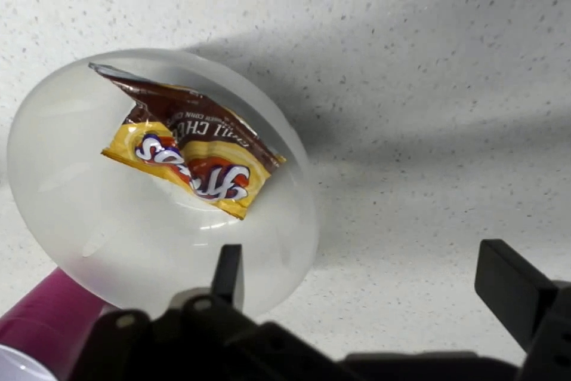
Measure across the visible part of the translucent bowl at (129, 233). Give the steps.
Actual span ≈ 19.0 cm
Edges: (10, 185), (310, 180)
Span in the image = sqrt((310 - 10)^2 + (185 - 180)^2) = 300 px
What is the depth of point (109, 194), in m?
0.35
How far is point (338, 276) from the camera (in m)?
0.40
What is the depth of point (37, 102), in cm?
24.4
